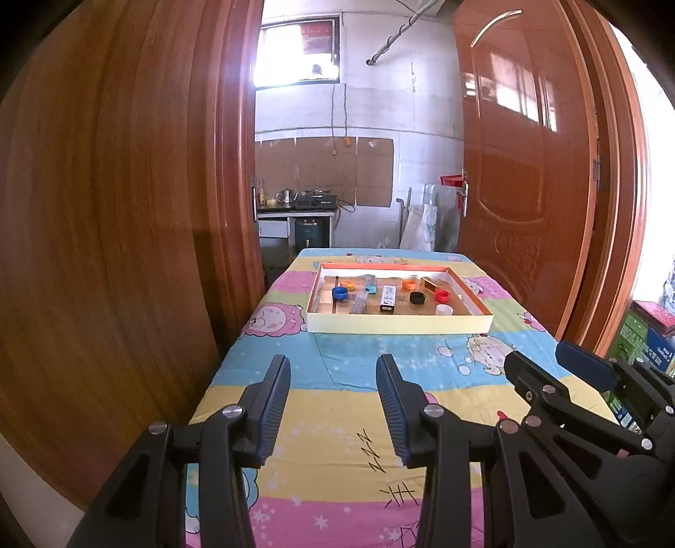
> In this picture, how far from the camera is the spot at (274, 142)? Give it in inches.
Depth: 80.7 inches.
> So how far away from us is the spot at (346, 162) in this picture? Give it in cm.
211.9 centimeters.
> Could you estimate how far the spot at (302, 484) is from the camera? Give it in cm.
That's 16.7 centimeters.
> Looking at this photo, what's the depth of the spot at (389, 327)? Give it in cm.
Looks like 36.8 centimeters.
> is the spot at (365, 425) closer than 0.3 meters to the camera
Yes.
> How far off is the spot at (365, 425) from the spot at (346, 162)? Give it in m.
They're about 2.303 meters apart.
